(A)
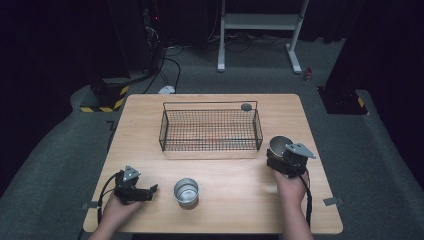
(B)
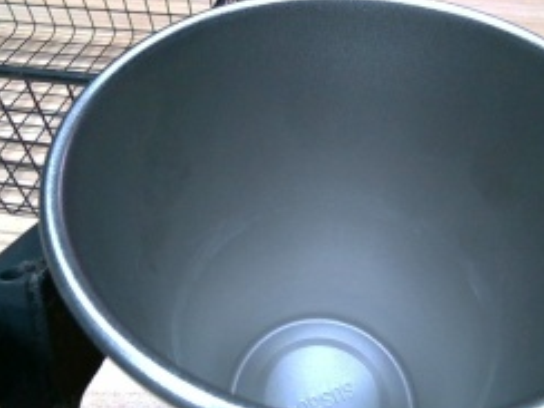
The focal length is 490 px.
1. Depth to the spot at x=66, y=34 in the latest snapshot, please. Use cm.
30.3 centimetres
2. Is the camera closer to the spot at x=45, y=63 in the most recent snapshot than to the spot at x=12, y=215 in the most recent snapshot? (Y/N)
N
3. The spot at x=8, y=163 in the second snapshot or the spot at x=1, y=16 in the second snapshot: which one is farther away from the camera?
The spot at x=1, y=16 in the second snapshot
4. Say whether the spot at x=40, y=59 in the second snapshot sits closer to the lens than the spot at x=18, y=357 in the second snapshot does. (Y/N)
N
